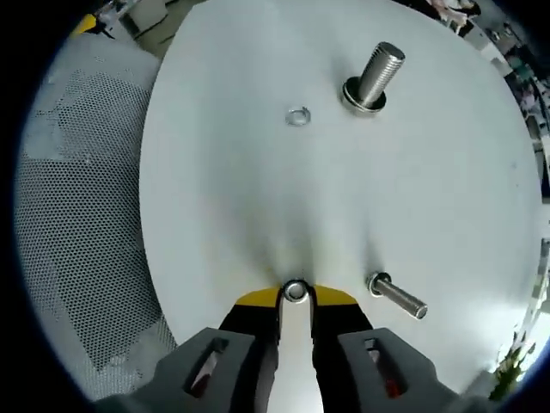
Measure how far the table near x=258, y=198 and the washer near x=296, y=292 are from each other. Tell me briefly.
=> Estimated: 7.4 cm.
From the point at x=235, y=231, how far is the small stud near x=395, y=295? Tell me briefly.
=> About 11.6 cm.
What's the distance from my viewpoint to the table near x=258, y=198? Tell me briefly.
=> About 12.8 cm from the camera.
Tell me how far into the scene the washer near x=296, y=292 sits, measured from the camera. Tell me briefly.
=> Close to 12.2 cm.
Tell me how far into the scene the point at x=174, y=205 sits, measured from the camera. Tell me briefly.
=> Somewhere near 12.7 cm.
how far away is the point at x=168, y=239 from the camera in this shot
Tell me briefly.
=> 12.5 cm from the camera.
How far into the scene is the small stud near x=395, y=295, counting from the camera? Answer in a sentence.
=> I'd estimate 8.8 cm.
